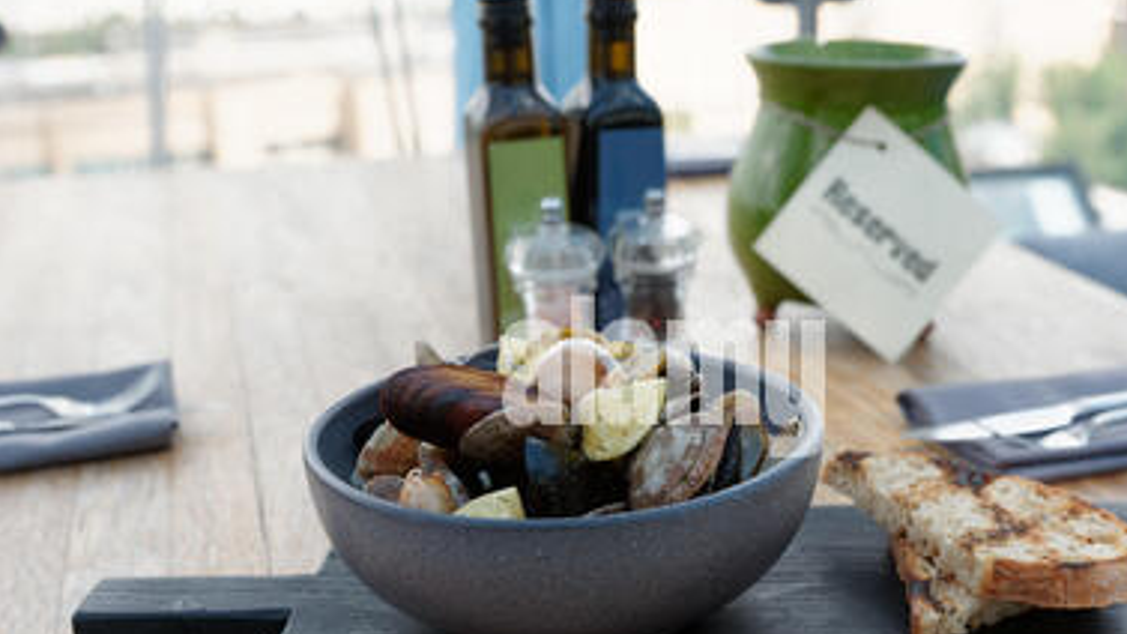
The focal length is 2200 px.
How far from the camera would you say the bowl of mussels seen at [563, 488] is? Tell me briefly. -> Somewhere near 77.7cm.
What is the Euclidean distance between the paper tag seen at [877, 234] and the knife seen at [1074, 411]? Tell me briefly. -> Close to 18.7cm.
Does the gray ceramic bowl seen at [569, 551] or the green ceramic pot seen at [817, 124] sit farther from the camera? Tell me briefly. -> The green ceramic pot is the more distant one.
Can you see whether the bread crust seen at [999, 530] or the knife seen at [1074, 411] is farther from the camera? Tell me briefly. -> Probably the knife.
